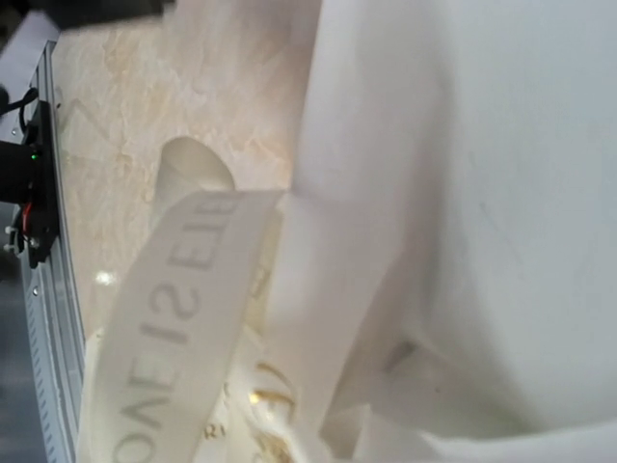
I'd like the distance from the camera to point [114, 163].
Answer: Roughly 34.7 cm
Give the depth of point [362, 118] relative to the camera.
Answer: Roughly 12.1 cm
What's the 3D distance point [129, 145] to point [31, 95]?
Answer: Roughly 32.3 cm
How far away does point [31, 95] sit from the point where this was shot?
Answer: Roughly 54.7 cm
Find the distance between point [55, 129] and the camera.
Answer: Roughly 48.2 cm
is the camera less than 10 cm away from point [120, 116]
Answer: No
